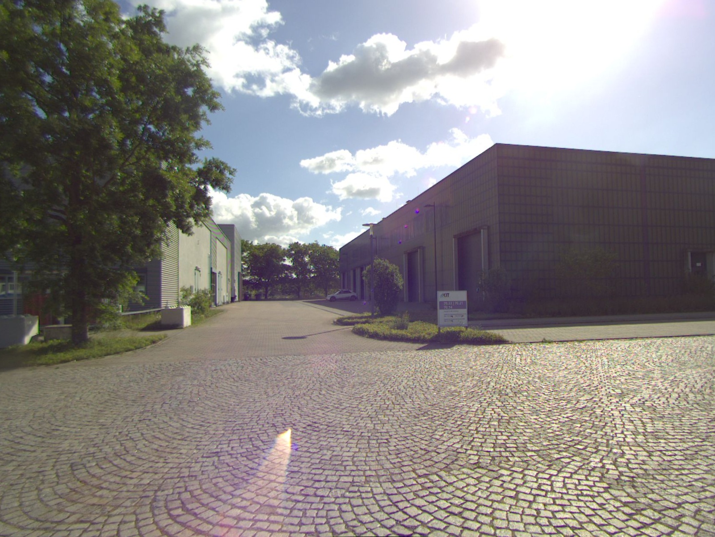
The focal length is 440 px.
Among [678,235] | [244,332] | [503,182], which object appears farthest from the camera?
[678,235]

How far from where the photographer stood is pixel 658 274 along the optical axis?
30.2m

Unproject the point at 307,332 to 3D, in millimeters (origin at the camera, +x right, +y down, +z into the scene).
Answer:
(-1612, 2016, 14500)

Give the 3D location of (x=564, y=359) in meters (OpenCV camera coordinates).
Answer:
(4.18, 1.75, 8.64)

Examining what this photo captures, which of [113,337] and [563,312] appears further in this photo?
[563,312]

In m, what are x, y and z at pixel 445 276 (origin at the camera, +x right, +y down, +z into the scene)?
(7.39, 0.66, 36.41)

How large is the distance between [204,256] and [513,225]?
27284 millimetres

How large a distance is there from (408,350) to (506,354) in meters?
2.25

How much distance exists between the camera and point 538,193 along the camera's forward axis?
2862 centimetres

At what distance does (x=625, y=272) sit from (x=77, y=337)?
103 ft

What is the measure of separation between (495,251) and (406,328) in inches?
677

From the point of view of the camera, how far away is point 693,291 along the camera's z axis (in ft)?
74.8

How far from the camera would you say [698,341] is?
10.5 meters

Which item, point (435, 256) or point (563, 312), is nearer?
point (563, 312)

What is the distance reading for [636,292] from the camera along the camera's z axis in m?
26.7

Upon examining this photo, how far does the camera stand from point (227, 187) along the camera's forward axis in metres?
14.3

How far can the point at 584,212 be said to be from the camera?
2920 cm

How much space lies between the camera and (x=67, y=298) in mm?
12236

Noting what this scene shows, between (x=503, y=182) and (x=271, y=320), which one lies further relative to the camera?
(x=503, y=182)

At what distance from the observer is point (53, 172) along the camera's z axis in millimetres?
11699

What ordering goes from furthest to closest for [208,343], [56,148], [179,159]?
[208,343], [179,159], [56,148]

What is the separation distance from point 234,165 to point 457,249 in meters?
23.6

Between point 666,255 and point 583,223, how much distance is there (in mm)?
7097
